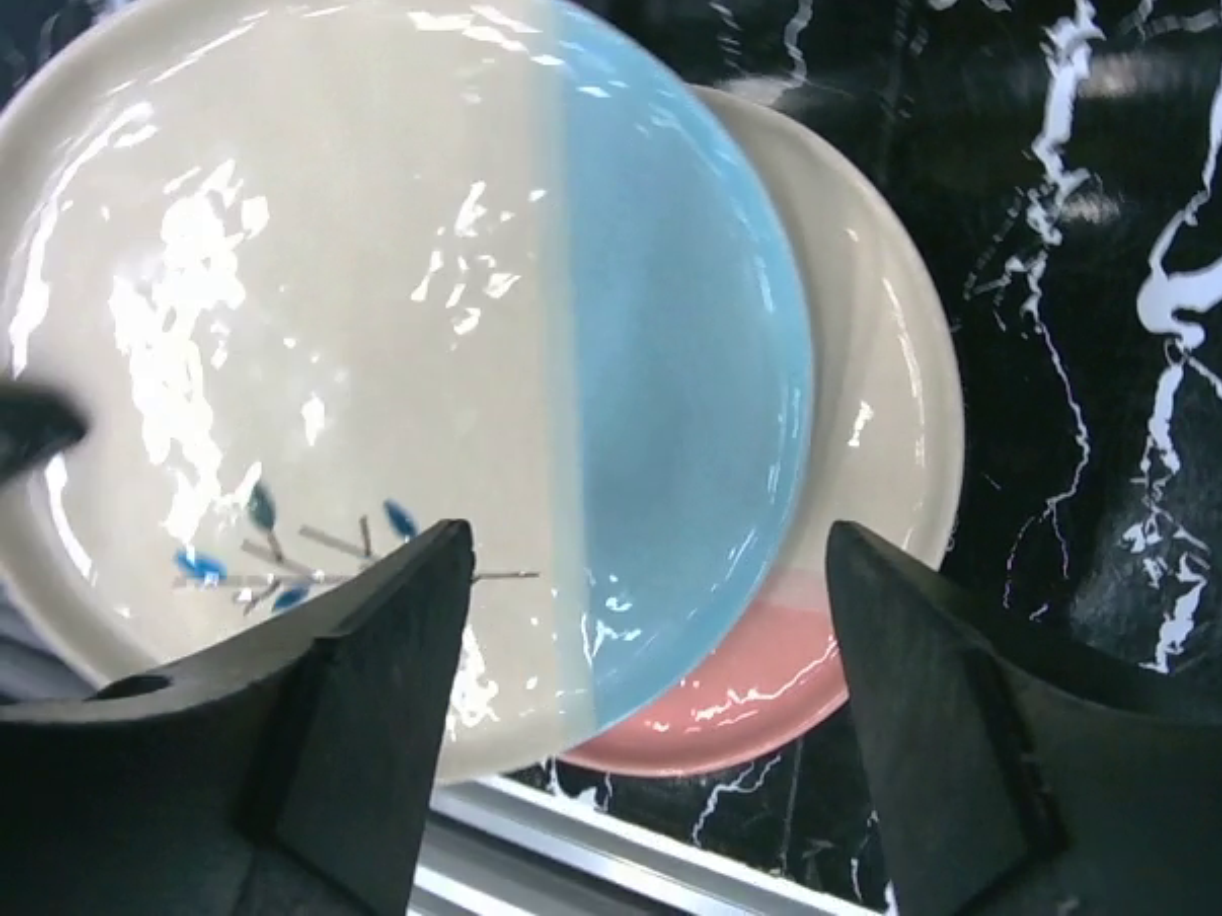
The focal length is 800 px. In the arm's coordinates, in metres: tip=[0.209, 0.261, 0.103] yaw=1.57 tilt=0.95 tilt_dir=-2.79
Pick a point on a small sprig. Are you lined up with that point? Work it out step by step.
Small sprig: at (264, 548)
Going straight down, the gripper lands at: (766, 509)
Error right in the picture ≈ -0.115 m
Error up in the picture ≈ -0.008 m
Picture right, in the arm's axes = (cos(yaw), sin(yaw)) = (cos(1.57), sin(1.57)) = (0.001, 1.000)
Picture up, in the arm's axes = (-sin(yaw), cos(yaw)) = (-1.000, 0.001)
Move = error right × picture right + error up × picture up = -0.115 × (0.001, 1.000) + (-0.008) × (-1.000, 0.001) = (0.008, -0.115) m
New position = tip + move = (0.209, 0.261) + (0.008, -0.115) = (0.217, 0.146) m
Distance to move = √(0.008² + (-0.115)²) = 0.115 m
Lined up (within 0.02 m)? 0.115 ≥ 0.02, so no
